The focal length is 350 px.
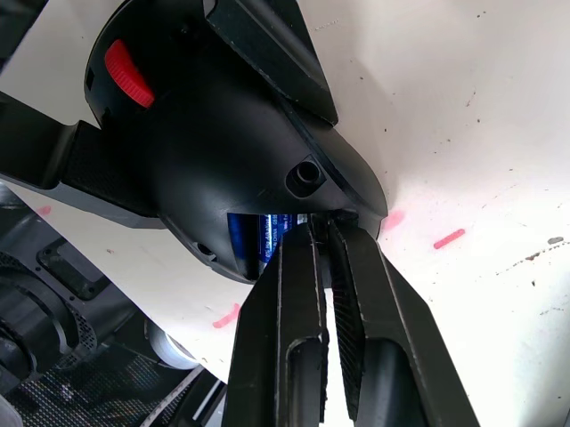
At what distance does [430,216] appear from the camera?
128mm

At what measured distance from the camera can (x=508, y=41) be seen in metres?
0.100

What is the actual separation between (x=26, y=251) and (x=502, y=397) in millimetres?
349

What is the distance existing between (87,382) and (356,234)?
700 millimetres

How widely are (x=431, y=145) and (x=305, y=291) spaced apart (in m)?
0.076

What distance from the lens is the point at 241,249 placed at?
4.35 inches

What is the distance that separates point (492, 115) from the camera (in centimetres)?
10.9

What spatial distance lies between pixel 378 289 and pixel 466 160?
0.072 metres

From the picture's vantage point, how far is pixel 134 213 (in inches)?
4.38

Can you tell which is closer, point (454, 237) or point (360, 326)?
point (360, 326)

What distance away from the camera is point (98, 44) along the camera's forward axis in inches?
4.06

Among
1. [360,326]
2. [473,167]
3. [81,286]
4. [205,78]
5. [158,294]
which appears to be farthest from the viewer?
[81,286]

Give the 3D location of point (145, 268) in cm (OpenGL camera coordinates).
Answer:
(-6.9, -2.9, -17.2)

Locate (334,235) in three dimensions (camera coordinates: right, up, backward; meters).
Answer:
(0.013, -0.007, -0.095)

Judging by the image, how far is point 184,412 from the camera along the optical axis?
21.31 inches

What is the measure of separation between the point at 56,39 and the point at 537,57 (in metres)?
0.163

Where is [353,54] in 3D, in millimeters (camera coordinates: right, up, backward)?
(21, 49, -110)

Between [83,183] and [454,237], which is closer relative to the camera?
[83,183]

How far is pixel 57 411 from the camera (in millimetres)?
643

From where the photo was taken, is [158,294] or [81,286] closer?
[158,294]

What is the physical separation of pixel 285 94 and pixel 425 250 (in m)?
0.082

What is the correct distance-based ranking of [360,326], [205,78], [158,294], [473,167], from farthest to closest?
1. [158,294]
2. [473,167]
3. [205,78]
4. [360,326]

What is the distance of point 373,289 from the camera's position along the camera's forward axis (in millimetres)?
67
